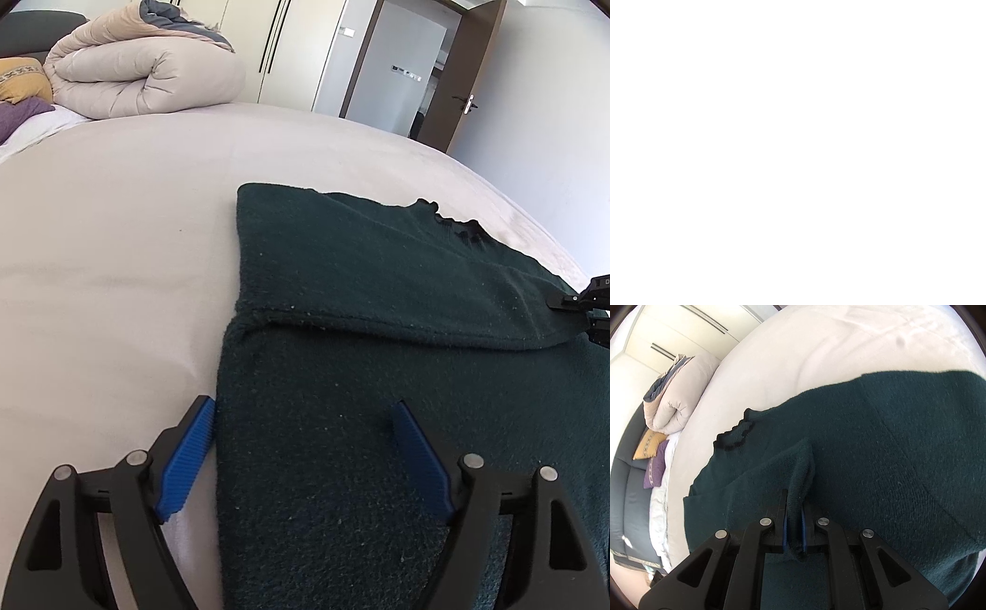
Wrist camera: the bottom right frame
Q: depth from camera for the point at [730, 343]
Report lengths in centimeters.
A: 134.4 cm.
